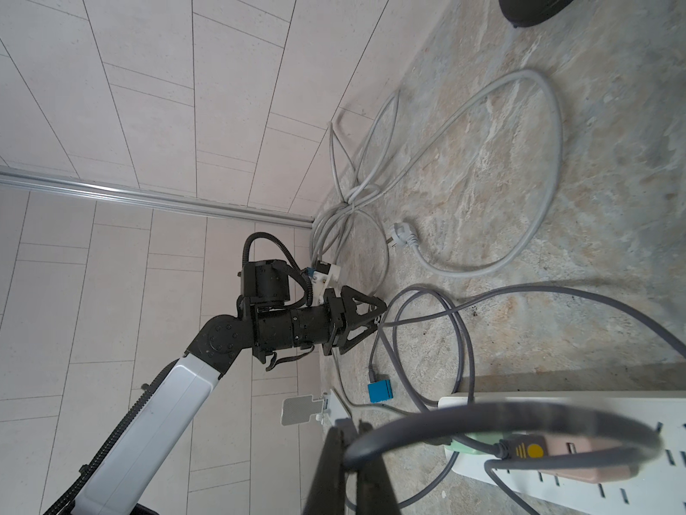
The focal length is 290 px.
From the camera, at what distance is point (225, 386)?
0.709 meters

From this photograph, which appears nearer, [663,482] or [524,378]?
[663,482]

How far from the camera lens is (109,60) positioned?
468mm

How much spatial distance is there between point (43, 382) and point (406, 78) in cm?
90.4

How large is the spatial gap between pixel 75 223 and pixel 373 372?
77.0 centimetres

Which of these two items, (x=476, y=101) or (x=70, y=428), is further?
(x=70, y=428)

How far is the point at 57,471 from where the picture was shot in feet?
1.831

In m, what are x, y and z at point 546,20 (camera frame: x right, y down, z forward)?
(0.196, -0.212, 0.287)

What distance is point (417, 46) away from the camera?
0.475 meters

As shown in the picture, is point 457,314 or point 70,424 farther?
point 70,424

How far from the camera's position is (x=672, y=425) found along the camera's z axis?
6.46 inches

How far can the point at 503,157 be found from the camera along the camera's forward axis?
1.035ft

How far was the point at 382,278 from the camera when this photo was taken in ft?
1.682

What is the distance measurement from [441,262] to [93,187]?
82.5 cm

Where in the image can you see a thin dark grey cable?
[480,411]

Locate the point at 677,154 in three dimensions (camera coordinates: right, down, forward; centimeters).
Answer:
(22.5, -6.4, 19.6)

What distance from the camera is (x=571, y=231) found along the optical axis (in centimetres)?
24.7

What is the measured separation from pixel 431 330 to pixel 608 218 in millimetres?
224
